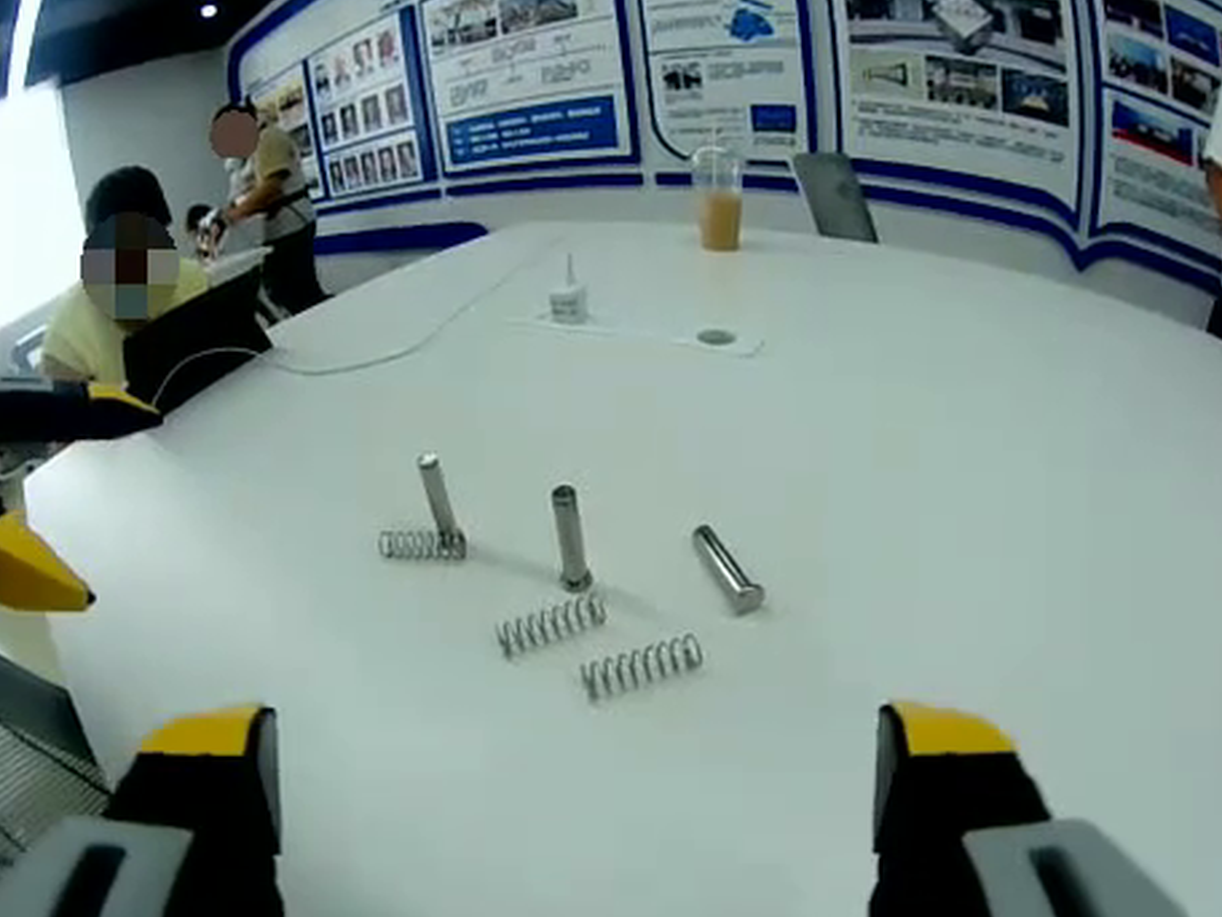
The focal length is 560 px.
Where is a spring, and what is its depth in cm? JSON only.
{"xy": [580, 615], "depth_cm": 26.5}
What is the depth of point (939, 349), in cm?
48.8
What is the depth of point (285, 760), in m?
0.200
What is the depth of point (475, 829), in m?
0.176
